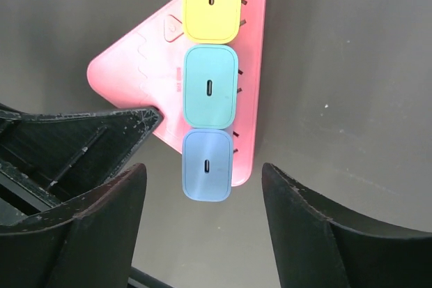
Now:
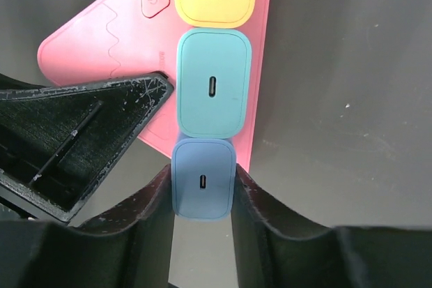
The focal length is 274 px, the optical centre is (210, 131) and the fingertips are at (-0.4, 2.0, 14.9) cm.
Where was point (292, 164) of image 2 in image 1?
[283, 158]
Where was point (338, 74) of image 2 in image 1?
[318, 80]
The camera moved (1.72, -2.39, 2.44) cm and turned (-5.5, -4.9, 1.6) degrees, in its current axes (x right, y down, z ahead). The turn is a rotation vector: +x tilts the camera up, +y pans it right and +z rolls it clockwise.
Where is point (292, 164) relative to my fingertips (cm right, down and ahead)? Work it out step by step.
Match in image 1: (283, 158)
Lens distortion: small
Without the rotation = (283, 158) rotated by (5.5, 4.9, -1.6) degrees = (309, 130)
Shift in y = 130 - 164 = -34 px
Pixels from centre = 130 - 131 = -1 px
Depth = (focal length * move down - pixels from centre * move ahead) / shift = (274 * (-2.39) - (-1) * 2.44) / (-34) = (-654.86 - (-2.44)) / (-34) = -652.42 / (-34) = 19.2 cm
Right of the camera = (x - centre x) * depth / focal length = (292 - 210) * 19.2 / 274 = 5.7 cm
Down from the camera = (y - centre y) * depth / focal length = (164 - 131) * 19.2 / 274 = 2.3 cm
From the fingertips = (right, down, depth) - fingertips = (5.7, 2.3, 19.2) - (-0.4, 2.0, 14.9) = (6.1, 0.3, 4.3) cm
Between the fingers? no
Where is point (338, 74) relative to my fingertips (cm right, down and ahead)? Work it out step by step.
Match in image 1: (318, 80)
Lens distortion: small
Without the rotation = (318, 80) rotated by (5.5, 4.9, -1.6) degrees = (347, 46)
Shift in y = 46 - 74 = -28 px
Pixels from centre = 46 - 131 = -85 px
Depth = (focal length * move down - pixels from centre * move ahead) / shift = (274 * (-2.39) - (-85) * 2.44) / (-28) = (-654.86 - (-207.4)) / (-28) = -447.46 / (-28) = 16.0 cm
Right of the camera = (x - centre x) * depth / focal length = (338 - 210) * 16.0 / 274 = 7.5 cm
Down from the camera = (y - centre y) * depth / focal length = (74 - 131) * 16.0 / 274 = -3.3 cm
From the fingertips = (right, down, depth) - fingertips = (7.5, -3.3, 16.0) - (-0.4, 2.0, 14.9) = (7.9, -5.3, 1.1) cm
Between the fingers? no
